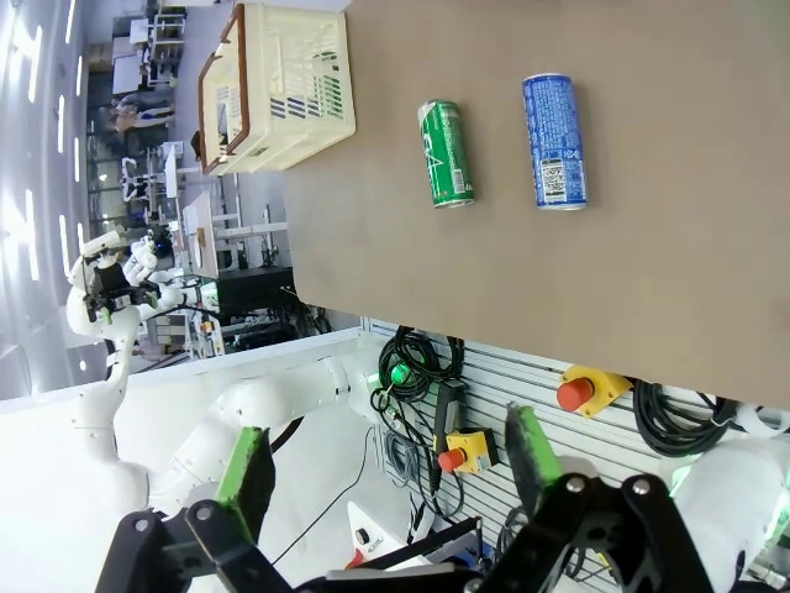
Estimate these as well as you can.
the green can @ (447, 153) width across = 0.051 meters.
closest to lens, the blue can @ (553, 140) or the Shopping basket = The blue can.
